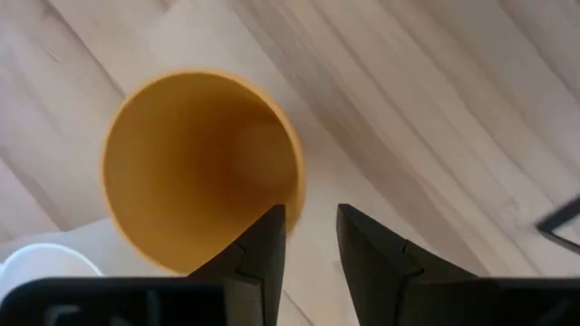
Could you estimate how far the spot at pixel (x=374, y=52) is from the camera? 21.6cm
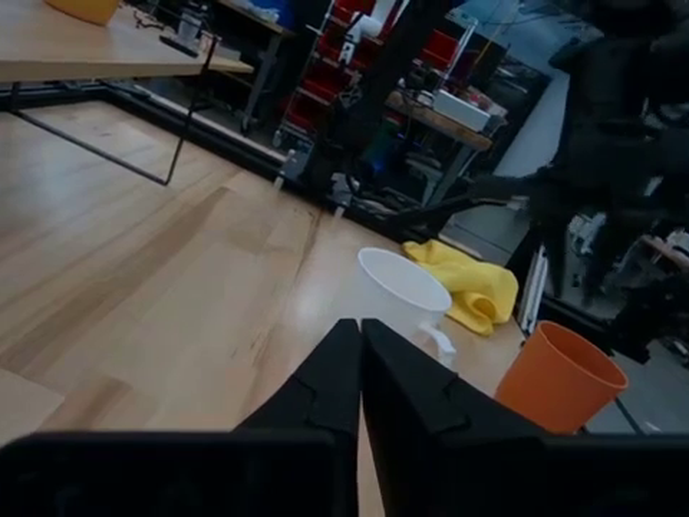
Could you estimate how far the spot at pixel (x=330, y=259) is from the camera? 59.5cm
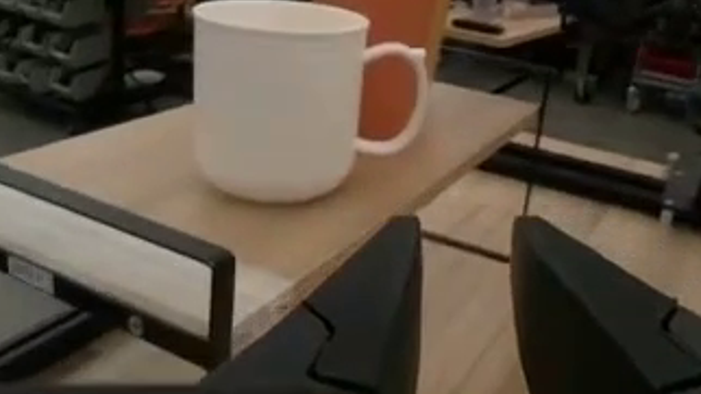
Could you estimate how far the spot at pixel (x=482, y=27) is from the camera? 226.3cm
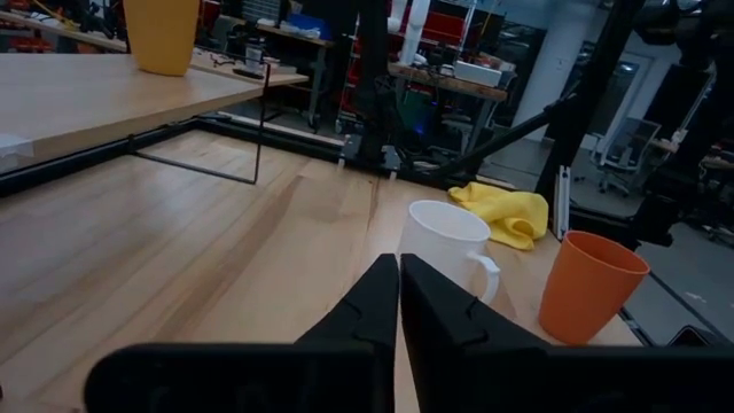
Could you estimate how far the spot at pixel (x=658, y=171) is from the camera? 73.9cm
